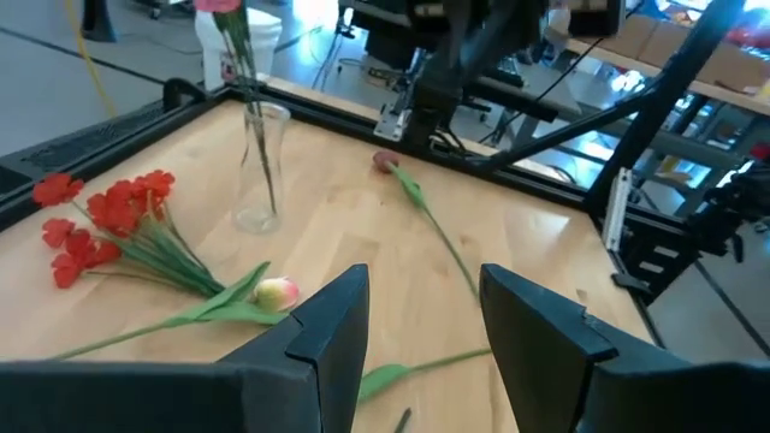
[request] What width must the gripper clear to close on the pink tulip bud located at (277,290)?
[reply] 0.041 m
